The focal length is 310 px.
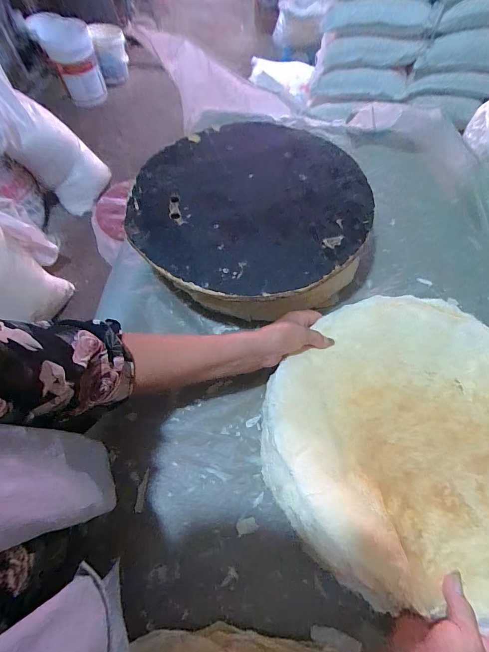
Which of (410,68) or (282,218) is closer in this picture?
(282,218)

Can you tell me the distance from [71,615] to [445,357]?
1.587ft

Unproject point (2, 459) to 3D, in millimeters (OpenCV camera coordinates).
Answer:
(-174, 96, 224)

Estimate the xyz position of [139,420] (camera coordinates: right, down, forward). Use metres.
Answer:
(-0.156, 0.141, 0.468)

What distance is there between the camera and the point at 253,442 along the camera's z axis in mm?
451

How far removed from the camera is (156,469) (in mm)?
435

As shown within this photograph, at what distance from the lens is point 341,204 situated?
0.51 meters

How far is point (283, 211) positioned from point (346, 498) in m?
0.41

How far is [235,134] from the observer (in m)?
0.62

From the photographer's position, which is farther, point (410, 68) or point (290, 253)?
point (410, 68)

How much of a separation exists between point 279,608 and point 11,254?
1490 millimetres

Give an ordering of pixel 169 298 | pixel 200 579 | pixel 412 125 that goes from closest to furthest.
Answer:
pixel 200 579, pixel 169 298, pixel 412 125

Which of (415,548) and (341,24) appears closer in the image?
(415,548)

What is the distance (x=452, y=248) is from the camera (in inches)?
24.30

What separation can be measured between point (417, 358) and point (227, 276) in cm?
29.3

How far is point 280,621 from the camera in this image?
353 millimetres

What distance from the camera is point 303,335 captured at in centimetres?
42.5

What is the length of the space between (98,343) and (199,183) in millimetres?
362

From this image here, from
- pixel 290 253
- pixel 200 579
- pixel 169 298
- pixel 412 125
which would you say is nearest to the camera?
pixel 200 579

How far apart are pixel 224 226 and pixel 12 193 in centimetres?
147.1

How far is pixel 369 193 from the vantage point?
0.53m

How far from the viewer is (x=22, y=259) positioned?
1.33 metres

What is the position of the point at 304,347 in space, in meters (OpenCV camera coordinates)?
(0.084, 0.031, 0.441)
